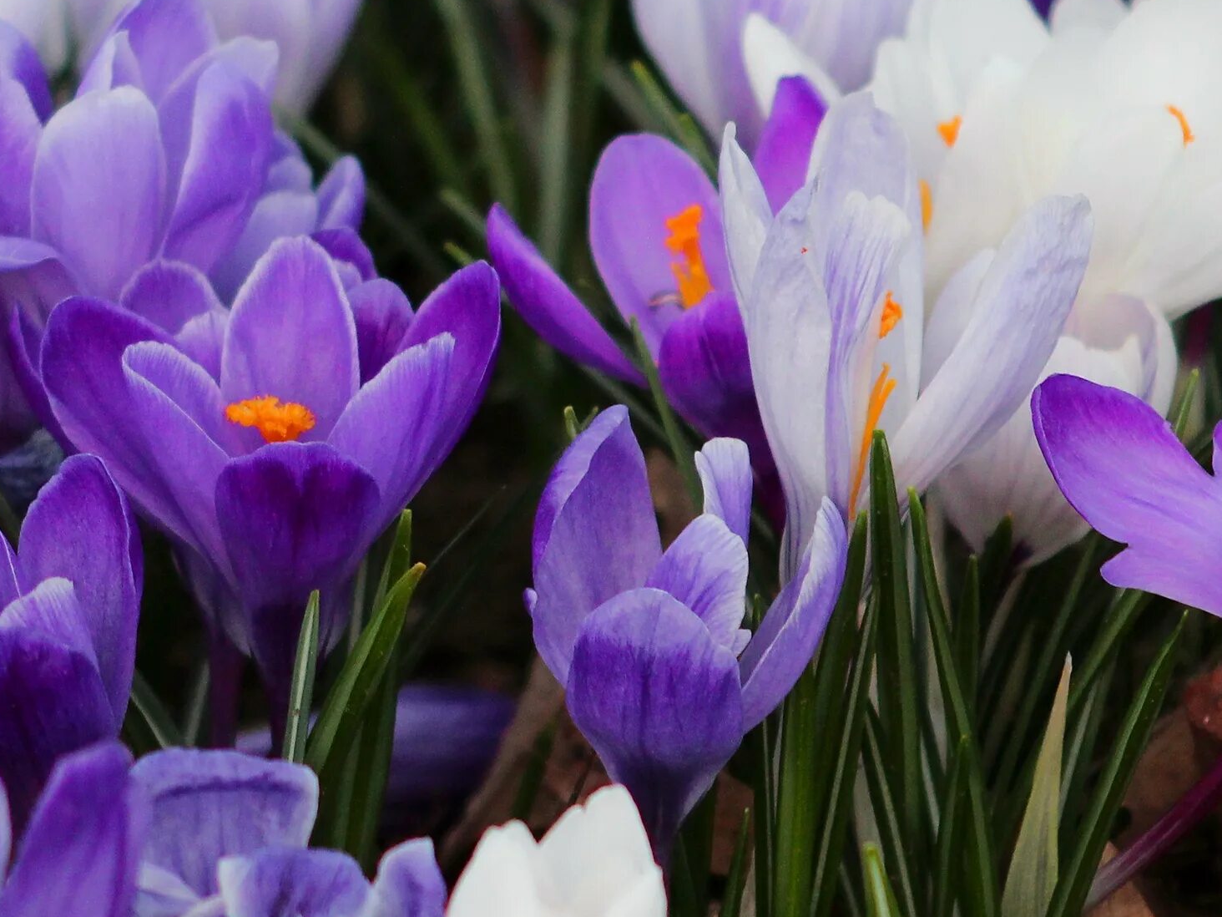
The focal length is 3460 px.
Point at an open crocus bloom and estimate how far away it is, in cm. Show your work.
Position in the image: (277, 429)
Opposite edges: (122, 489), (497, 334)
Size in pixels = sqrt((497 - 122)^2 + (489 - 334)^2) = 406 px
Real size: about 4.5 cm
Depth = focal length * real size / size in pixels = 3460 * 4.5 / 406 = 38.3 cm
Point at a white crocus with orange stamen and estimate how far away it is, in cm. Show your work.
Position in the image: (886, 319)
Opposite edges: (871, 99), (901, 484)
Size in pixels = sqrt((901 - 871)^2 + (484 - 99)^2) = 386 px
Real size: about 4.2 cm
Depth = focal length * real size / size in pixels = 3460 * 4.2 / 386 = 37.6 cm
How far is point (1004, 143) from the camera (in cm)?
41.0
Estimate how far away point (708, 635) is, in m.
0.358
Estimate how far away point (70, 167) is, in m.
0.396
